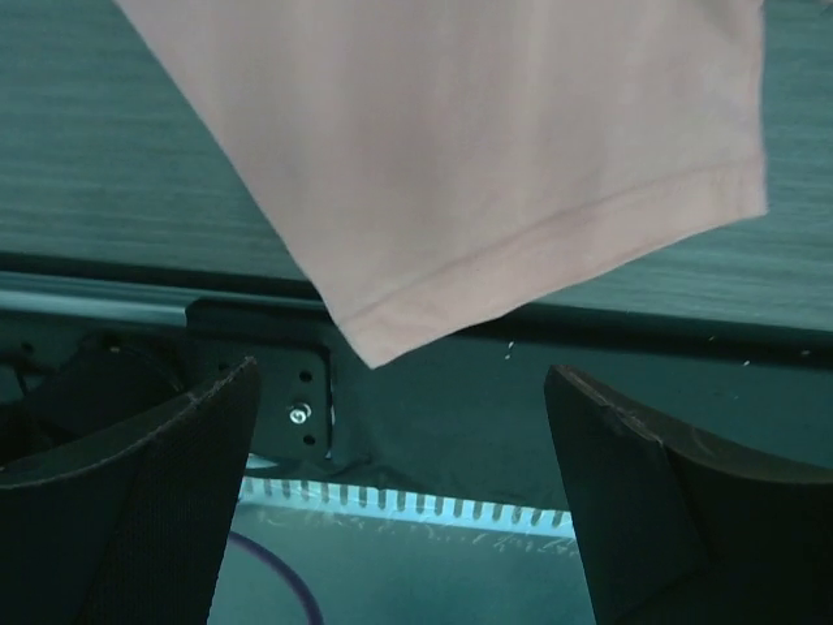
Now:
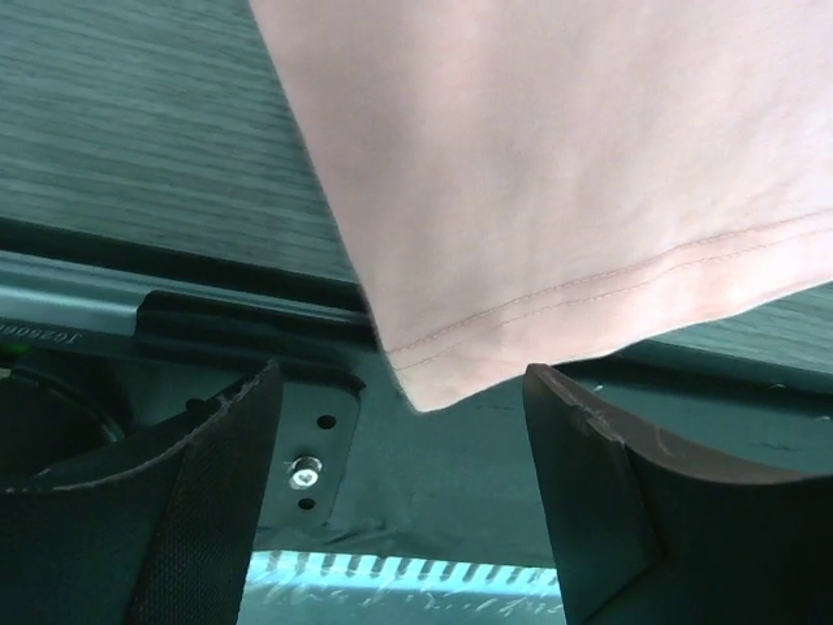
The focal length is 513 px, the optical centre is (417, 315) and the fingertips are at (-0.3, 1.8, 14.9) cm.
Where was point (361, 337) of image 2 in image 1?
[324, 317]
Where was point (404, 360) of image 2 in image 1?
[349, 330]
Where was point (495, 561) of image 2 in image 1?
[475, 498]
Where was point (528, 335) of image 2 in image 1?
[438, 304]
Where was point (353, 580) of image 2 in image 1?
[366, 509]
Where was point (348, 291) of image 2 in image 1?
[310, 286]
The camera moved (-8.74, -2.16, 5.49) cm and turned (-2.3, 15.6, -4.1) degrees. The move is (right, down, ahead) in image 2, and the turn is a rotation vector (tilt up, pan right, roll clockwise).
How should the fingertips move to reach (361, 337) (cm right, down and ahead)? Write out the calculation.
Same point in image 1: (324, 317)
Lens distortion: small
Without the rotation = (324, 317) rotated by (2.3, -15.6, 4.1) degrees = (169, 283)
Parallax in x = 169 − 361 = -192 px
Pixels from centre = 169 − 417 = -248 px
Depth = (focal length × move right − pixels from centre × move ahead) ÷ parallax = (513 × (-8.74) − (-248) × 5.49) ÷ (-192) = (-4483.62 − (-1361.52)) ÷ (-192) = -3122.1 ÷ (-192) = 16.3 cm
Right of the camera = (x − centre x) × depth ÷ focal length = (361 − 417) × 16.3 ÷ 513 = -1.8 cm
Down from the camera = (y − centre y) × depth ÷ focal length = (337 − 315) × 16.3 ÷ 513 = 0.7 cm
Offset = (right, down, depth) − fingertips = (-1.8, 0.7, 16.3) − (-0.3, 1.8, 14.9) = (-1.5, -1.1, 1.4) cm
Between the fingers? no
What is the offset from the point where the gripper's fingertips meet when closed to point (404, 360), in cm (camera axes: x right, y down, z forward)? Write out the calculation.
Same point in image 1: (349, 330)
Lens distortion: small
Without the rotation = (349, 330) rotated by (2.3, -15.6, 4.1) degrees = (198, 299)
Parallax in x = 198 − 404 = -206 px
Pixels from centre = 198 − 417 = -219 px
Depth = (focal length × move right − pixels from centre × move ahead) ÷ parallax = (513 × (-8.74) − (-219) × 5.49) ÷ (-206) = (-4483.62 − (-1202.31)) ÷ (-206) = -3281.31 ÷ (-206) = 15.9 cm
Right of the camera = (x − centre x) × depth ÷ focal length = (404 − 417) × 15.9 ÷ 513 = -0.4 cm
Down from the camera = (y − centre y) × depth ÷ focal length = (360 − 315) × 15.9 ÷ 513 = 1.4 cm
Offset = (right, down, depth) − fingertips = (-0.4, 1.4, 15.9) − (-0.3, 1.8, 14.9) = (-0.1, -0.4, 1.0) cm
Between the fingers? maybe
